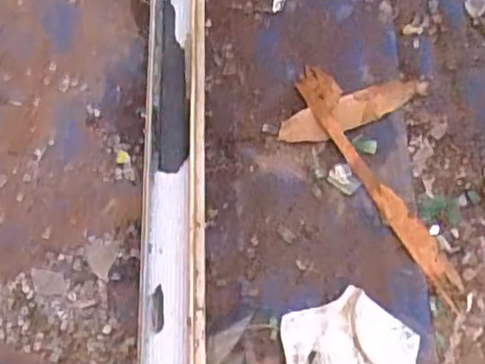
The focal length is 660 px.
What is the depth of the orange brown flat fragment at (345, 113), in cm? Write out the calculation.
Edge pixels: (278, 138), (426, 84)
Real size ≈ 12.1 cm
Size in pixels = sqrt((426 - 278)^2 + (138 - 84)^2) = 158 px
Depth = focal length * real size / size in pixels = 660 * 12.1 / 158 = 50.5 cm
